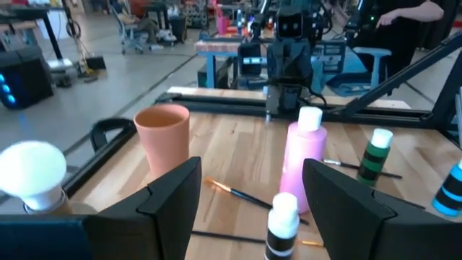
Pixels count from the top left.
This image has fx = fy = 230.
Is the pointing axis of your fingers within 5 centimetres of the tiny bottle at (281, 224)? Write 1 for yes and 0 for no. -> 0
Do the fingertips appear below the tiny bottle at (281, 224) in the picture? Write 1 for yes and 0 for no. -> 0
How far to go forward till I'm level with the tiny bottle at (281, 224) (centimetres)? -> 10.1 centimetres
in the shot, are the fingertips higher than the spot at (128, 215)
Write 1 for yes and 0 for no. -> 1
